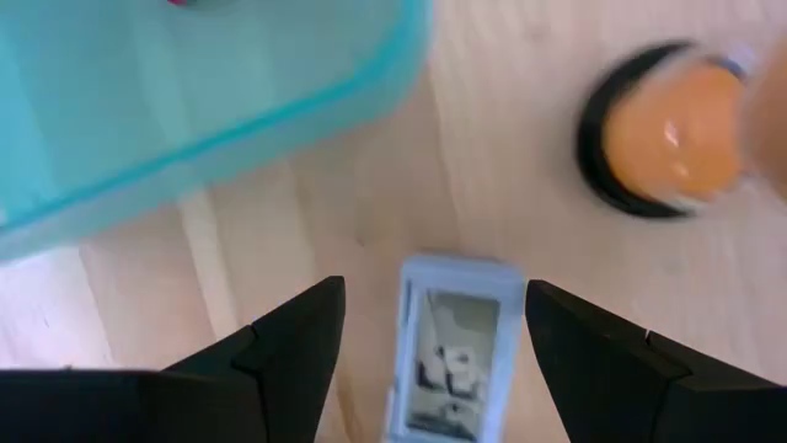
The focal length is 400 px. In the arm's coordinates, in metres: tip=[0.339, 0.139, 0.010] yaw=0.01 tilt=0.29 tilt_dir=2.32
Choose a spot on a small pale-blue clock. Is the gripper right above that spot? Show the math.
Small pale-blue clock: pixel (445, 348)
Going straight down, the gripper lands at: (437, 284)
Gap right in the image ≈ 0.003 m
Gap up in the image ≈ -0.020 m
Image right, in the arm's axes = (cos(yaw), sin(yaw)) = (cos(0.01), sin(0.01)) = (1.000, 0.010)
Image up, in the arm's axes = (-sin(yaw), cos(yaw)) = (-0.010, 1.000)
Move = gap right * image right + gap up * image up = 0.003 * (1.000, 0.010) + (-0.020) * (-0.010, 1.000) = (0.003, -0.020) m
New position = tip + move = (0.339, 0.139) + (0.003, -0.020) = (0.342, 0.119) m
Distance to move = sqrt(0.003^2 + (-0.020)^2) = 0.02022 m
Lined up (within 0.02 m)? 0.02022 >= 0.02, so no
